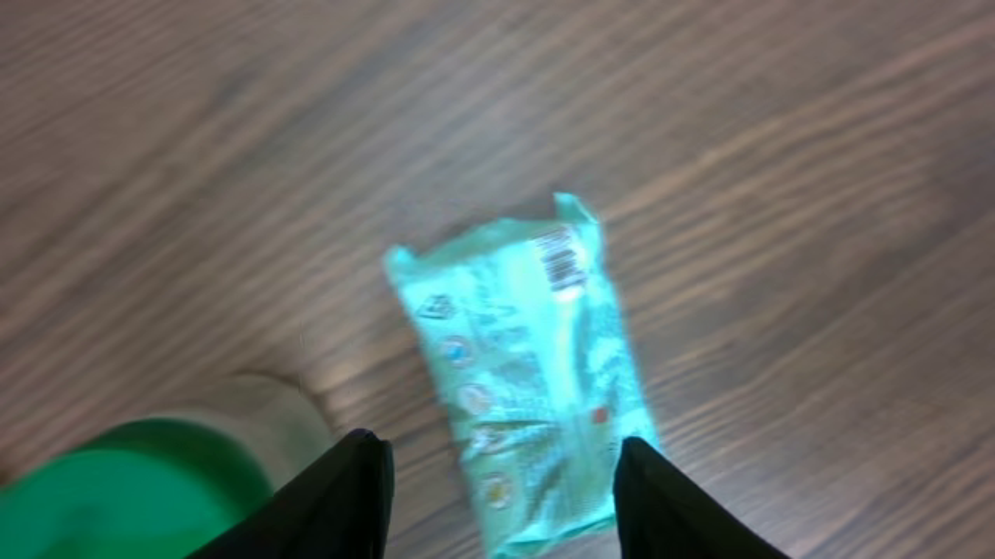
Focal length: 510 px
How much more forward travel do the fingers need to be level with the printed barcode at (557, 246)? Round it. 0.10 m more.
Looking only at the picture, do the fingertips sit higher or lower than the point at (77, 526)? In the picture, the fingertips appear higher than the point at (77, 526).
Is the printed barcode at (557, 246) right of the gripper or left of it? Right for the printed barcode at (557, 246).
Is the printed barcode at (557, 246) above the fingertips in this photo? Yes.
